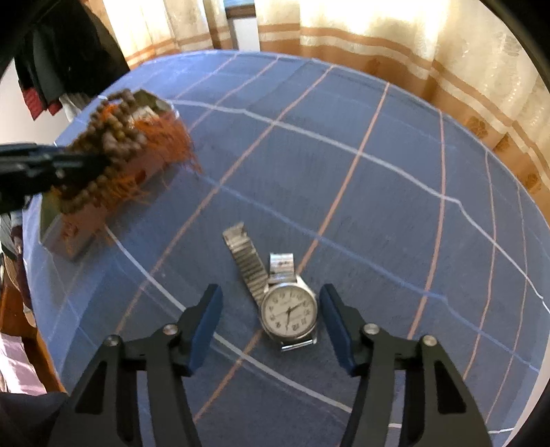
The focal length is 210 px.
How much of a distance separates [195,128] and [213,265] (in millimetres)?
160

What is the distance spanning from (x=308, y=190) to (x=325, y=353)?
116mm

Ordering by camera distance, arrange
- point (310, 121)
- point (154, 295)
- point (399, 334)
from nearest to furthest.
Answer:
point (399, 334), point (154, 295), point (310, 121)

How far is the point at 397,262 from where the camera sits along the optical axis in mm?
127

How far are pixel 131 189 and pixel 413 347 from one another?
9.48 inches

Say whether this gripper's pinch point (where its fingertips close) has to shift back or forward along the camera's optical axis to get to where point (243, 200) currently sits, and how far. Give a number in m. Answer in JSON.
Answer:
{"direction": "forward", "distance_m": 0.029}

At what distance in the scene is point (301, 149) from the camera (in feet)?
0.575

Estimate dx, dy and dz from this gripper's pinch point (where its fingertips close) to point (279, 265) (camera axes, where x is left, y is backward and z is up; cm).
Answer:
(-0.6, -0.1, 1.7)

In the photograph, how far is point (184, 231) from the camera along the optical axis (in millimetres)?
153

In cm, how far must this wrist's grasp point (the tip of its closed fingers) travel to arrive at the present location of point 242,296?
1.8

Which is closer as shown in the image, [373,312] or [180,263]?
[373,312]

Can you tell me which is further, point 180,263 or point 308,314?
point 180,263

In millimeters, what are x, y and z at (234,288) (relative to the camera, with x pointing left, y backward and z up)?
(22, -132, -35)

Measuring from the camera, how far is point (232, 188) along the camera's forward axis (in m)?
0.164

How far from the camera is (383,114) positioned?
0.625 feet

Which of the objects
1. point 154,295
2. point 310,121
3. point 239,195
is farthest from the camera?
point 310,121

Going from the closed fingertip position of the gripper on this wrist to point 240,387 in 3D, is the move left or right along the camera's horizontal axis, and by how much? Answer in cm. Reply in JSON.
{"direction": "left", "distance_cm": 1.9}

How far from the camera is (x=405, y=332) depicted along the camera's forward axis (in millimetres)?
106

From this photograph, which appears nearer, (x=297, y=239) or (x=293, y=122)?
(x=297, y=239)

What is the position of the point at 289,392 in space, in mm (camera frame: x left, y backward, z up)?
(-12, -101, -96)

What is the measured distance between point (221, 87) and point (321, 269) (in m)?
0.273

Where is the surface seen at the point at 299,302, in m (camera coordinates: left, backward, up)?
(-0.017, -0.113, -0.038)

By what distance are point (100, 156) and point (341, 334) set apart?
157 mm

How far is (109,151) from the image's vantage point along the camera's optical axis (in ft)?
0.254

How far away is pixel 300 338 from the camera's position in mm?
108

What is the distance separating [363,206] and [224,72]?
30.4 centimetres

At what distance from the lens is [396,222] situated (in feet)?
0.453
